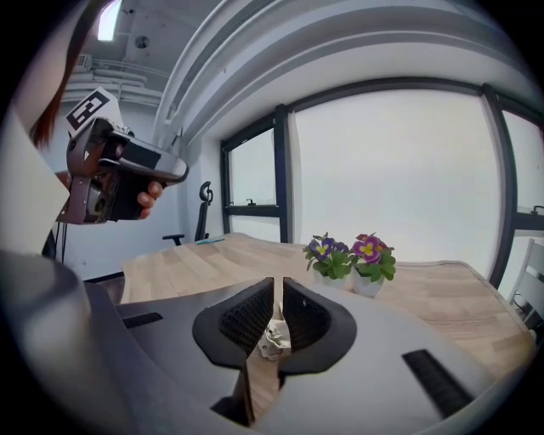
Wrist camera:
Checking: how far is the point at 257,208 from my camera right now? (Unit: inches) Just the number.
49

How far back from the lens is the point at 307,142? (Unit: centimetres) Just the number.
90

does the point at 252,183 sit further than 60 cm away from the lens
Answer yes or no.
Yes

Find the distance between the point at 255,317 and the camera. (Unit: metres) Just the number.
0.08

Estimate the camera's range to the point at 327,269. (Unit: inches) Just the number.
10

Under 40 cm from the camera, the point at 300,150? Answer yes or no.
No

